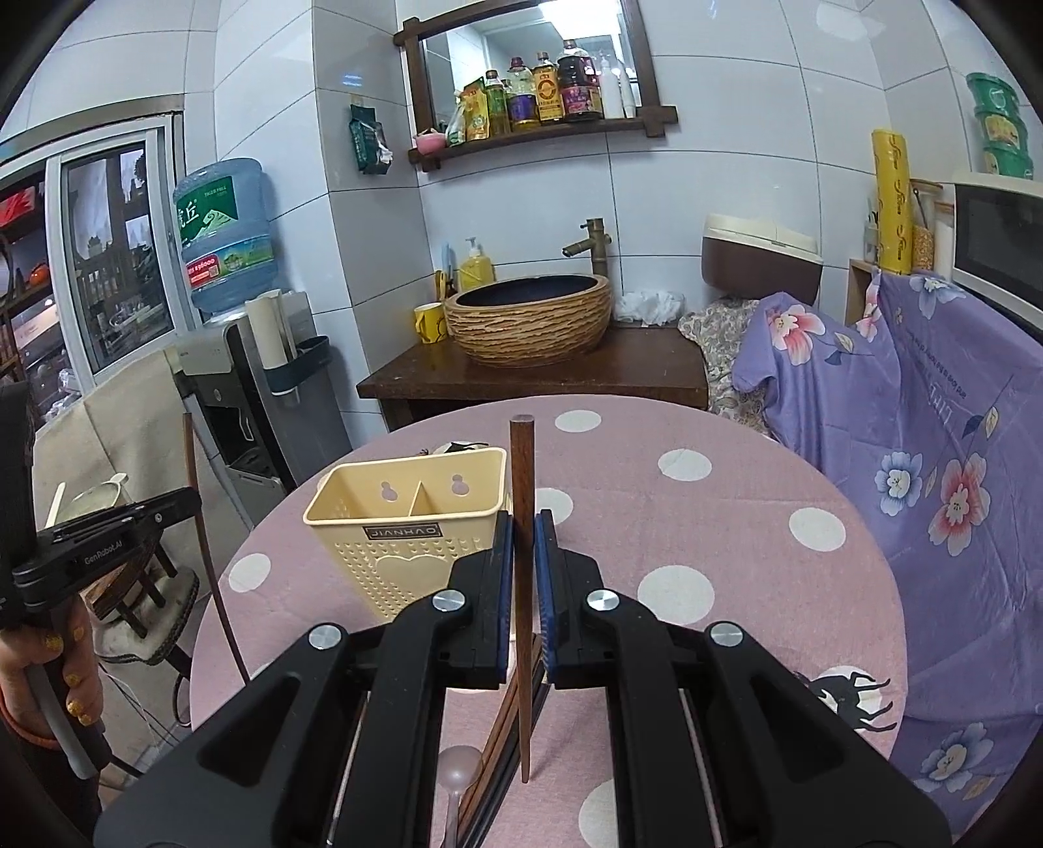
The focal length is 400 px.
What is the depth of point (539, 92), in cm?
77.4
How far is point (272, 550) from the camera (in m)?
0.433
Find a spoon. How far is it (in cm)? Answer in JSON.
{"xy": [461, 760], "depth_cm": 20.9}
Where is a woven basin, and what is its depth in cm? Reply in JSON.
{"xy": [523, 322], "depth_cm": 75.8}
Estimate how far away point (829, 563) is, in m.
0.294
